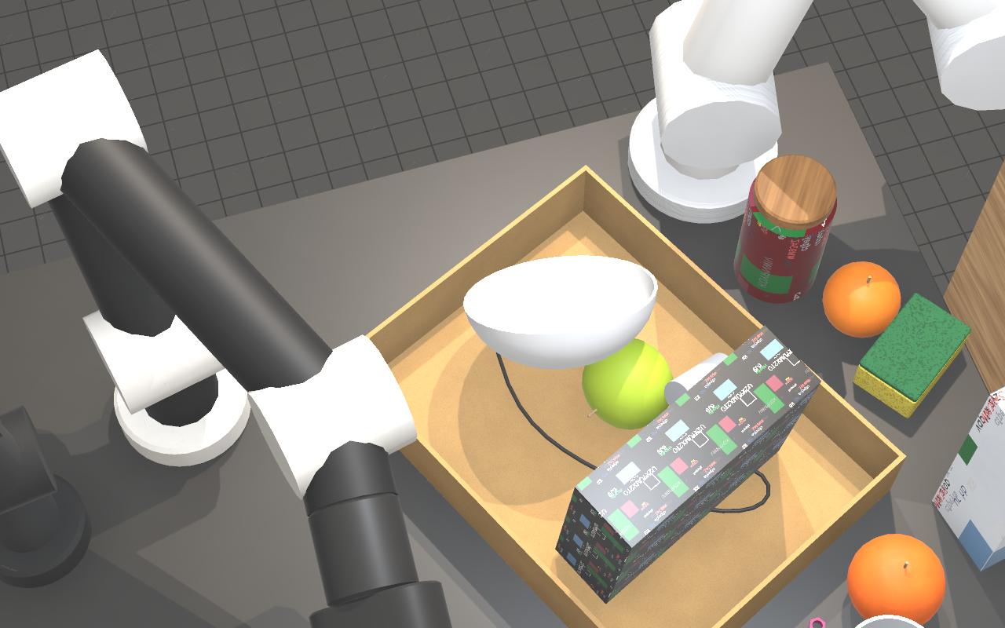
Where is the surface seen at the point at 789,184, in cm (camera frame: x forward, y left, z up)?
(156.2, -25.3, 11.4)

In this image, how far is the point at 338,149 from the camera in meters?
2.786

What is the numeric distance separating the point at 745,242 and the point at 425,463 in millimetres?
355

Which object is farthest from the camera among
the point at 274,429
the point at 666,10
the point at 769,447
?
the point at 666,10

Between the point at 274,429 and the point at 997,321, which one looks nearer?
the point at 274,429

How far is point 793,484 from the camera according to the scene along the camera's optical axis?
158.3 centimetres

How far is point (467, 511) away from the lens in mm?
1547

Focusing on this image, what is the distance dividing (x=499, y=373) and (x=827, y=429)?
301 mm

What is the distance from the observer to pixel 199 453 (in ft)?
5.171

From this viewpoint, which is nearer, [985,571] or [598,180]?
[985,571]

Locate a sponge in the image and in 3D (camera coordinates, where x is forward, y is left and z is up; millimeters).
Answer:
[911, 355], at (1601, -370, -37)

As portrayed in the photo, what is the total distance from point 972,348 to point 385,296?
1031mm

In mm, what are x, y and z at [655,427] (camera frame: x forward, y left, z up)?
(1415, -122, -90)

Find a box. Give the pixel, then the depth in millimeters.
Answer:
(684, 463), 1404 millimeters

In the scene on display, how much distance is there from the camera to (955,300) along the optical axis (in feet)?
7.879

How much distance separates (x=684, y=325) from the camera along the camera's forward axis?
65.34 inches

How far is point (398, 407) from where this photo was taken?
132.7 centimetres

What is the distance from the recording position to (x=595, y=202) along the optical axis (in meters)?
1.684

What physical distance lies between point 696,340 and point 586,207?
6.70 inches
